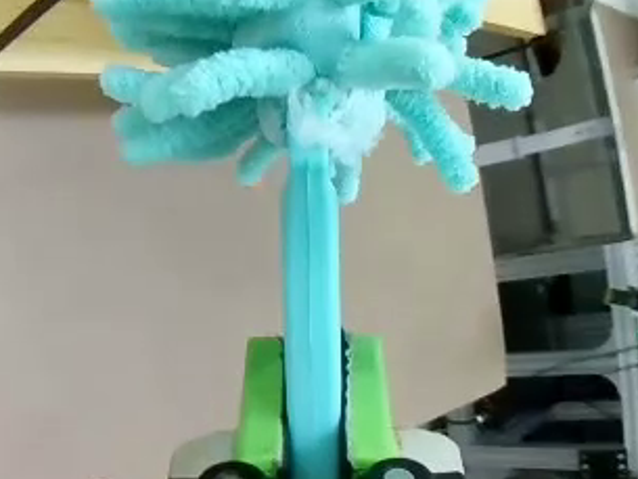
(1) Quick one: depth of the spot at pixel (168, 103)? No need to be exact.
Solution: Roughly 12 centimeters.
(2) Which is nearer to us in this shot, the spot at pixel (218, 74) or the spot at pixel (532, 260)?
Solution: The spot at pixel (218, 74).
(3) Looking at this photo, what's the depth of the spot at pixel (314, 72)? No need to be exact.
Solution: Roughly 13 centimeters.
